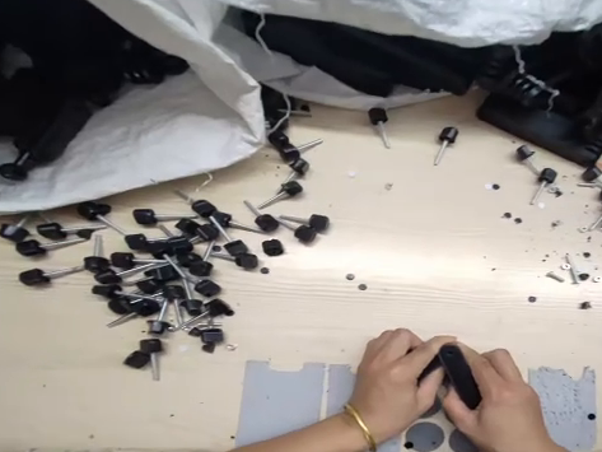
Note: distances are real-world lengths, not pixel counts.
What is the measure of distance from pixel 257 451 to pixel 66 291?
0.789ft

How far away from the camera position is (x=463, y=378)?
27.0cm

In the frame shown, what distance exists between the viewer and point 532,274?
334 millimetres

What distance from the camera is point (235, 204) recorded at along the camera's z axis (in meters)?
0.410

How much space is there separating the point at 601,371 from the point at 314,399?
269 mm

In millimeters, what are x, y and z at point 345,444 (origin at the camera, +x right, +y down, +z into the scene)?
(23, 203, 252)

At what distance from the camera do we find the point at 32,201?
41.3 cm

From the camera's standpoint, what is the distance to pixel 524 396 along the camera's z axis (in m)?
0.232

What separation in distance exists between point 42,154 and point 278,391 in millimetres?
308

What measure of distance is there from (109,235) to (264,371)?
0.653ft

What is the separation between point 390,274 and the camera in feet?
1.176

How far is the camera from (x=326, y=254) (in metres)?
0.378

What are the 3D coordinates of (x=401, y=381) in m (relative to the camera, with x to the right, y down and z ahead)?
(0.066, 0.145, 0.263)

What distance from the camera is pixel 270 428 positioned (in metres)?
0.317

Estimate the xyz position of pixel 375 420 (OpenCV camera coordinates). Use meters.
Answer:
(0.046, 0.183, 0.258)

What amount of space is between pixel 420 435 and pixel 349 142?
1.176 ft

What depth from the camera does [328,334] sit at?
1.130ft

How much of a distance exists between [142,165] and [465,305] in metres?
0.304
